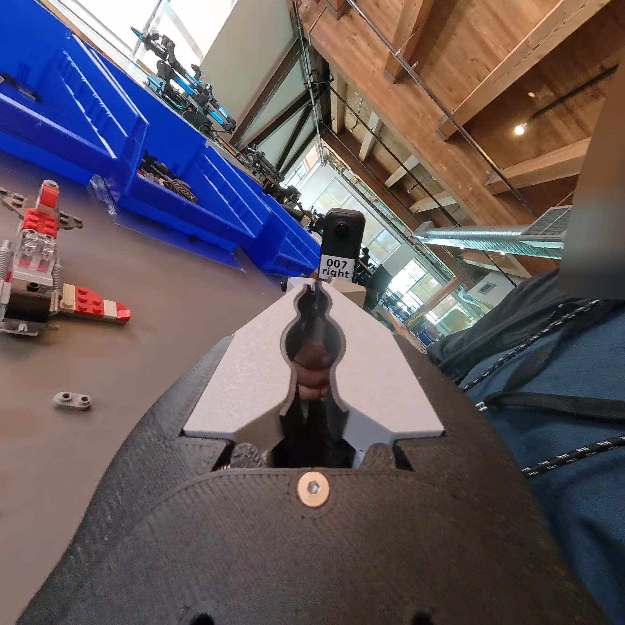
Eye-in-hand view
- Work out how far the point at <152, 72> is from the camera's viewpoint. (in meters) Round it.
- About 3.0 meters
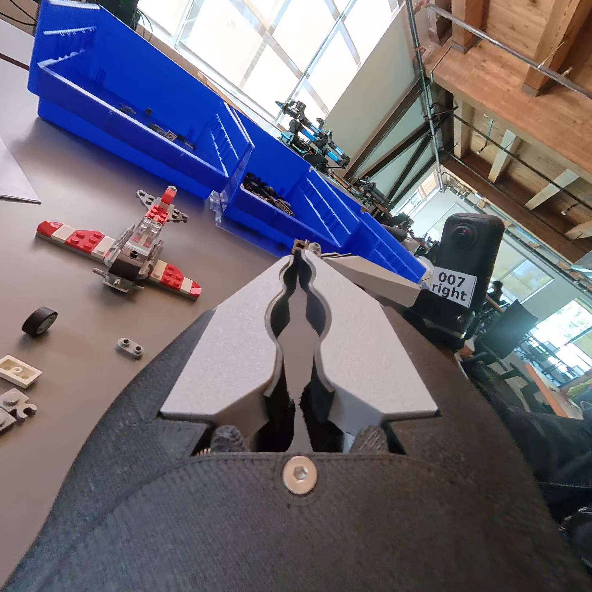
- Work out how far the point at <250, 81> is from the camera's viewpoint. (in meters) Round it.
- About 3.0 meters
